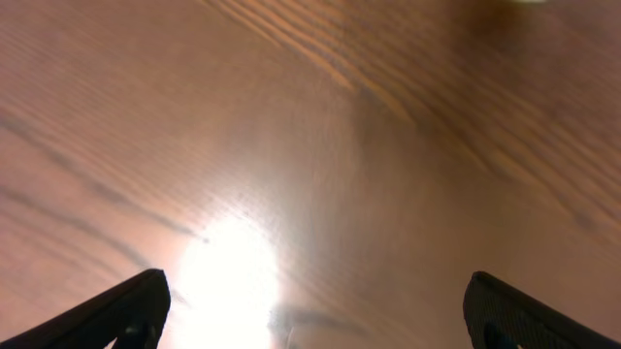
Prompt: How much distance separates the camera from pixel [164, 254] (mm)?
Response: 294

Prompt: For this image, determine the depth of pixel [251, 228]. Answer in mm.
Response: 289

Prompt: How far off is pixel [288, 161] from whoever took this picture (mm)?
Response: 285

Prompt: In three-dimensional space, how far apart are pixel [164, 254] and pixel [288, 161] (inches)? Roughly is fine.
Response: 6

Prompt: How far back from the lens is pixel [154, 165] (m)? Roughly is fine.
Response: 0.29

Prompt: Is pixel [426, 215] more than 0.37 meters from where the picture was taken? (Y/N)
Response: N

